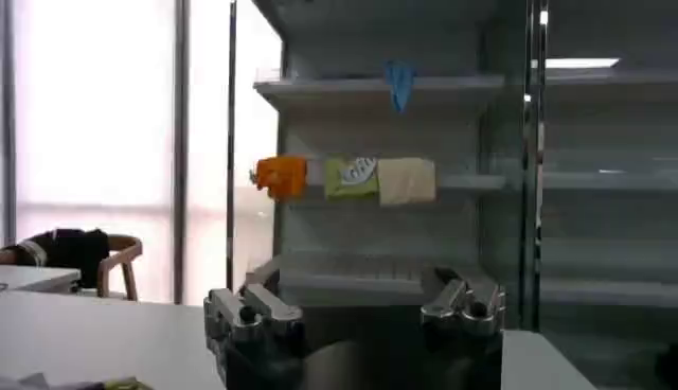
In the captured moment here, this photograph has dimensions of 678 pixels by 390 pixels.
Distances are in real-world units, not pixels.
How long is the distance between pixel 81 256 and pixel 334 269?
1.421 meters

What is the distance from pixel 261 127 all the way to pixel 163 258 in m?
0.976

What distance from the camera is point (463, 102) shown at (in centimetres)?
134.7

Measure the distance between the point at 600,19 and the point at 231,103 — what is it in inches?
49.77

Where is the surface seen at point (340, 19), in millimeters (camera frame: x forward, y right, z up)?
(1516, -11, 789)

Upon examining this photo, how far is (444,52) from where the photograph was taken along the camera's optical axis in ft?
5.078

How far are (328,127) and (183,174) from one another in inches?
37.18

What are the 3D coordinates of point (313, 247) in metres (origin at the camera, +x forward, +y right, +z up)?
(1.620, -0.139, -0.209)

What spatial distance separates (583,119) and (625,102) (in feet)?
0.490

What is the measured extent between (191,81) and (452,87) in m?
1.496

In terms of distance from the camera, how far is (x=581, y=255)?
54.74 inches

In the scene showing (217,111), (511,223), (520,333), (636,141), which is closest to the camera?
(520,333)

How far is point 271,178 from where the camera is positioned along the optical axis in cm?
124.8

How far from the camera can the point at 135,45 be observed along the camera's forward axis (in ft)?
6.785

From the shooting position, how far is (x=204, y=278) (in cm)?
198.1

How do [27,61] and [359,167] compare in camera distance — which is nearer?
[359,167]

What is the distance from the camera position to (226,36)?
193.1 cm

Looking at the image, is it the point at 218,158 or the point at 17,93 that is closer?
the point at 218,158

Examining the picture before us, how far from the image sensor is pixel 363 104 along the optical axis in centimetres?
143.4

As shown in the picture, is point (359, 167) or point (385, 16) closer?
point (359, 167)

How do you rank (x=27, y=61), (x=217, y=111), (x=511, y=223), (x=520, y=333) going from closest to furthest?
(x=520, y=333) < (x=511, y=223) < (x=217, y=111) < (x=27, y=61)

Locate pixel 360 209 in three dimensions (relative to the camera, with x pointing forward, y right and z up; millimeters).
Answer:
(1576, 78, -33)

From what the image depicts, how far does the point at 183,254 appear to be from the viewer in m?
2.013
